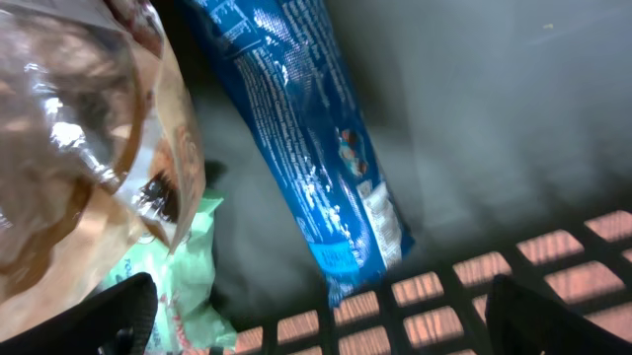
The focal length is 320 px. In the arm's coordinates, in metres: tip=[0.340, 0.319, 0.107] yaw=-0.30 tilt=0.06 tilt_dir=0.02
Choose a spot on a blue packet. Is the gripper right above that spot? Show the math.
Blue packet: at (267, 40)
Where the gripper would land: (309, 207)
Gap right in the picture ≈ -0.014 m
Gap up in the picture ≈ 0.067 m
Picture right, in the arm's axes = (cos(yaw), sin(yaw)) = (cos(-0.30), sin(-0.30)) = (0.955, -0.296)
Picture up, in the arm's axes = (-sin(yaw), cos(yaw)) = (0.296, 0.955)
Move = gap right * picture right + gap up * picture up = -0.014 * (0.955, -0.296) + 0.067 * (0.296, 0.955) = (0.006, 0.068) m
Goal = tip + move = (0.340, 0.319) + (0.006, 0.068) = (0.346, 0.387) m
Length of the move = sqrt(0.006^2 + 0.068^2) = 0.068 m
Lined up (within 0.02 m)? 0.068 >= 0.02, so no
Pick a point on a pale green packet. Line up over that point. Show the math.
Pale green packet: at (190, 325)
Where the gripper would land: (309, 207)
Gap right in the picture ≈ -0.065 m
Gap up in the picture ≈ -0.078 m
Picture right, in the arm's axes = (cos(yaw), sin(yaw)) = (cos(-0.30), sin(-0.30)) = (0.955, -0.296)
Picture up, in the arm's axes = (-sin(yaw), cos(yaw)) = (0.296, 0.955)
Move = gap right * picture right + gap up * picture up = -0.065 * (0.955, -0.296) + (-0.078) * (0.296, 0.955) = (-0.085, -0.055) m
Goal = tip + move = (0.340, 0.319) + (-0.085, -0.055) = (0.255, 0.264) m
Length of the move = sqrt((-0.085)^2 + (-0.055)^2) = 0.101 m
Lined up before moving (within 0.02 m)? 0.101 >= 0.02, so no
